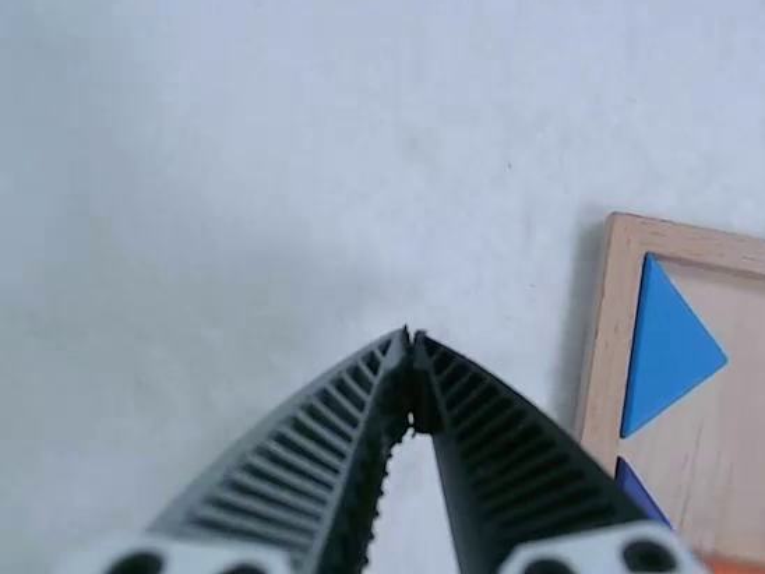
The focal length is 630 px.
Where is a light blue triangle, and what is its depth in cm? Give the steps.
Position in the image: (669, 348)
Edges: (633, 345), (727, 358)
Apparent span = √((727 - 633)² + (358 - 345)²) = 95 px
Real span ≈ 2.3 cm
Depth = focal length · real span / apparent span = 630 · 2.3 / 95 = 15.3 cm
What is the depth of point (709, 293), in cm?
15.8
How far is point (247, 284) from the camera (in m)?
0.160
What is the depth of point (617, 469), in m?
0.149
